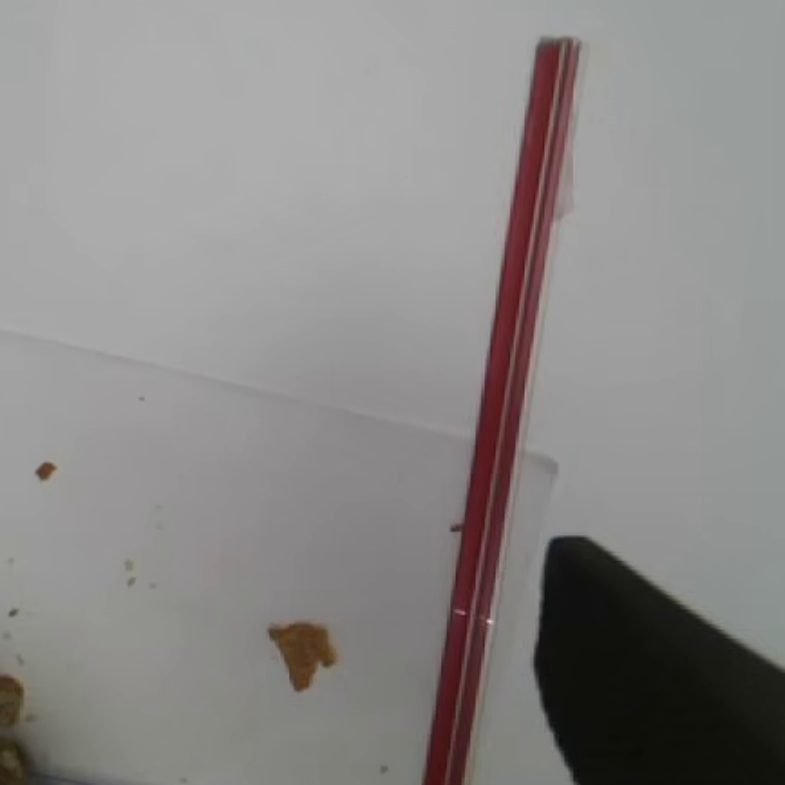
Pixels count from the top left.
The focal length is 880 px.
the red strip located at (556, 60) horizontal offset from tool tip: right by 0.07m
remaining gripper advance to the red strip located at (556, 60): 0.13m
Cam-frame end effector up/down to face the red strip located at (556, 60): up
